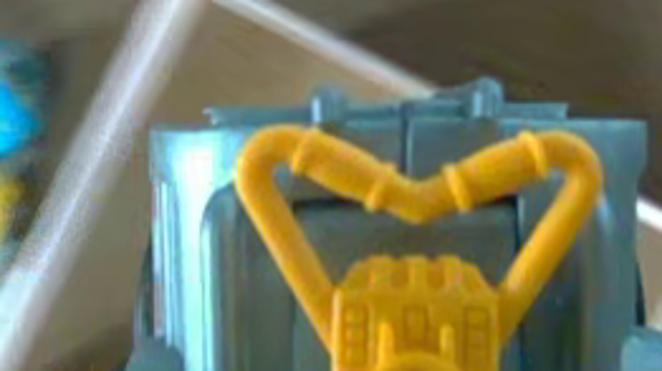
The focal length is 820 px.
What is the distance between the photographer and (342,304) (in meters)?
0.060

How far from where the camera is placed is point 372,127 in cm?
7.4

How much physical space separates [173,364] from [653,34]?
0.882 feet

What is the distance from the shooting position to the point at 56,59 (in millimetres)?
432

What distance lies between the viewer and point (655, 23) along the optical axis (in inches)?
11.67

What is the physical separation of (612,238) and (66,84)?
0.396 metres

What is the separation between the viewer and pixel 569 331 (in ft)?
0.226

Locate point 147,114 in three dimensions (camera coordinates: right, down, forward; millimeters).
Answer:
(-65, -26, 294)

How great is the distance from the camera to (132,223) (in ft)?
1.023

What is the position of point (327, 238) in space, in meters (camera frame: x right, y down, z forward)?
(0.000, 0.004, 0.071)

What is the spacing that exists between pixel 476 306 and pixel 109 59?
38.4 centimetres

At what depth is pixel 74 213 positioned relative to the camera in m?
0.291

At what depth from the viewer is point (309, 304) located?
0.212 ft

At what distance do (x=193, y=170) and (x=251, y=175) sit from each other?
0.011m

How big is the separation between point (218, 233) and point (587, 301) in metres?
0.031

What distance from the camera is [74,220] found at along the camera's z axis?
0.958 ft

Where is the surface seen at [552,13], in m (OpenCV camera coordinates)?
(0.087, -0.068, 0.314)
